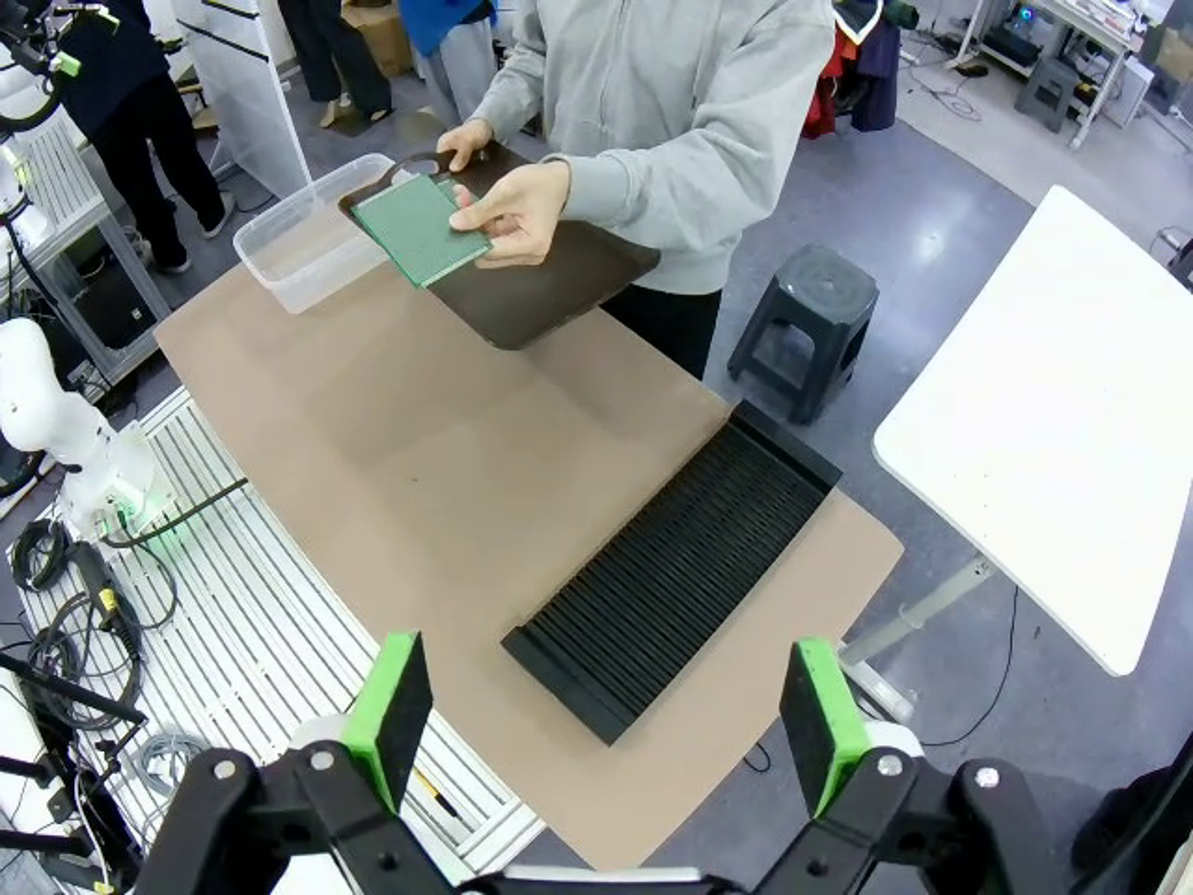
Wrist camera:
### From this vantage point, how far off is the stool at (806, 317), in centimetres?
174.3

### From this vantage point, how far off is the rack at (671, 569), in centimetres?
83.8

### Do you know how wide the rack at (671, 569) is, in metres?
0.178

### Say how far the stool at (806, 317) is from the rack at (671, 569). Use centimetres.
115.8

